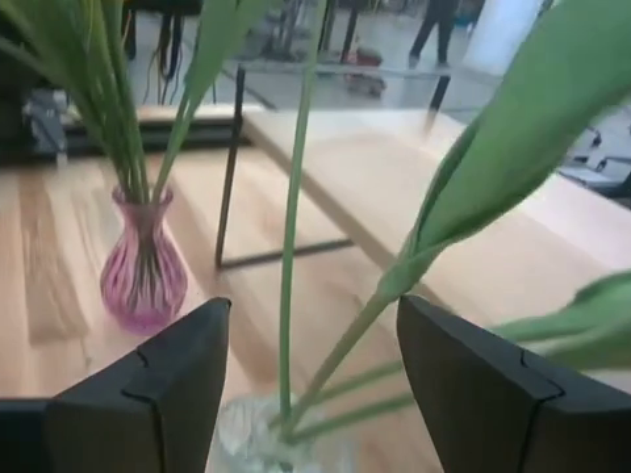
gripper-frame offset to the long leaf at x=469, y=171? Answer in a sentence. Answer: The TCP reaches the long leaf at x=469, y=171 after a tool-frame translation of 4.3 centimetres to the right, 3.2 centimetres up and 1.9 centimetres forward.
